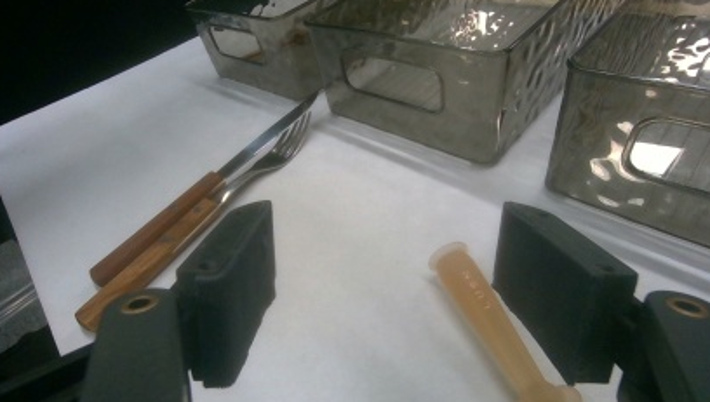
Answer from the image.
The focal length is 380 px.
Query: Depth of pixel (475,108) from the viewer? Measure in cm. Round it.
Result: About 22 cm.
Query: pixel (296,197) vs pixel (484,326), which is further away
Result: Pixel (296,197).
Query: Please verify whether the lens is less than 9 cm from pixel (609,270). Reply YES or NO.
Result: YES.
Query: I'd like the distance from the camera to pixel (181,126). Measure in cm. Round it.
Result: About 36 cm.
